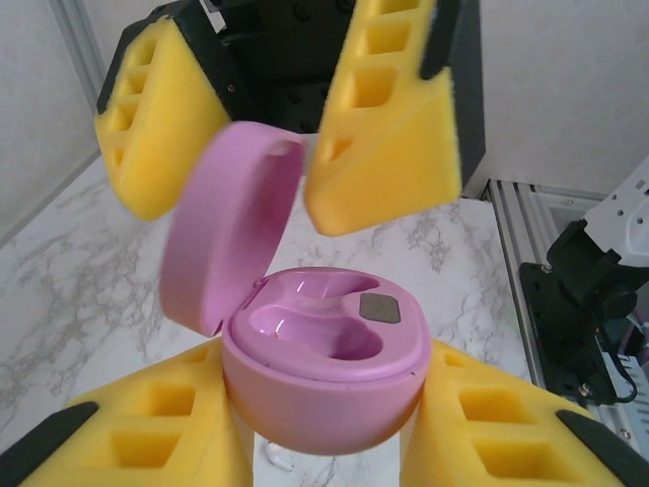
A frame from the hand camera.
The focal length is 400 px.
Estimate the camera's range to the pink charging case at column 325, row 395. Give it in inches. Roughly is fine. 2 inches.
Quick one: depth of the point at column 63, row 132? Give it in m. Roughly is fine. 0.66 meters.
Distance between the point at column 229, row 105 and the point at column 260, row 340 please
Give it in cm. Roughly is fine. 11 centimeters.
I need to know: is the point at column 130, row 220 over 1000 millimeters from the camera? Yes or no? No.
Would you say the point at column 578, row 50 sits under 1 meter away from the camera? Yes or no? Yes.
